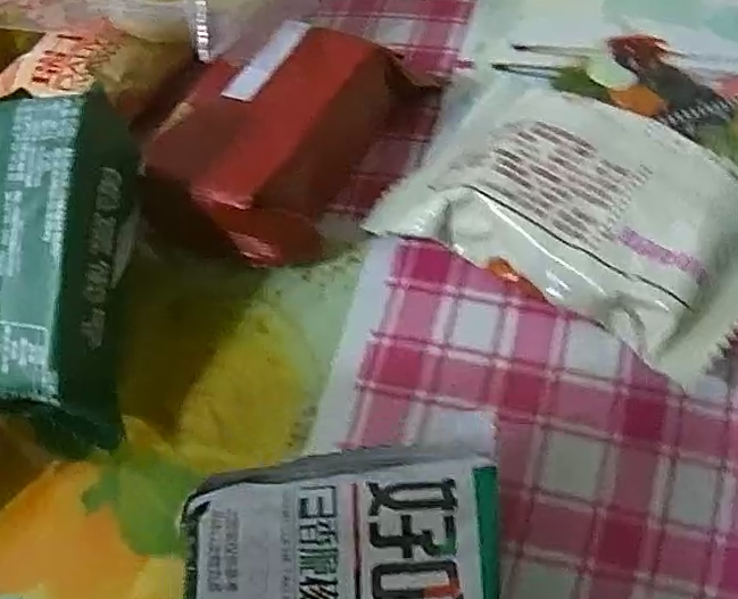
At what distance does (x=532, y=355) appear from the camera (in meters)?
0.145

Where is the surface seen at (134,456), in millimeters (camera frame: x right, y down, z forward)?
(-53, 34, 148)

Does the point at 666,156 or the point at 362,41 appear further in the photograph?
the point at 362,41

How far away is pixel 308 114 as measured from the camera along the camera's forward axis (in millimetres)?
157

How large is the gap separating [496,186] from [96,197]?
83mm

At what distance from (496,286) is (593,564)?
6.4 centimetres

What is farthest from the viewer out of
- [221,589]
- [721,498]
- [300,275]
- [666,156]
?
[300,275]

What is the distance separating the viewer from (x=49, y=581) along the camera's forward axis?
0.135 m

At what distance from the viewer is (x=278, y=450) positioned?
14.3cm

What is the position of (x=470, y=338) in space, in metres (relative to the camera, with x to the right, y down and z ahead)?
(0.022, 0.008, 0.150)

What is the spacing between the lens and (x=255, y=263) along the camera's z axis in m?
0.162

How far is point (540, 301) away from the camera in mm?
151

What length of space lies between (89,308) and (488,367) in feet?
0.280

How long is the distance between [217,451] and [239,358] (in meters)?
0.022

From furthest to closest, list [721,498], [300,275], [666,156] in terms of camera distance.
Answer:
[300,275] > [666,156] > [721,498]

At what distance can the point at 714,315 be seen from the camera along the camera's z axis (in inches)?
4.95

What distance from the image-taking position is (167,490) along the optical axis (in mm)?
142

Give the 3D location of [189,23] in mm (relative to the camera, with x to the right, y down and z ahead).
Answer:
(-44, -72, 165)

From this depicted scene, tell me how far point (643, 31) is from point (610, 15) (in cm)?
1.2

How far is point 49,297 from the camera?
134 mm

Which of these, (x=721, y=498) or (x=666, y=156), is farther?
(x=666, y=156)

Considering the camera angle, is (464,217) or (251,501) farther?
(464,217)
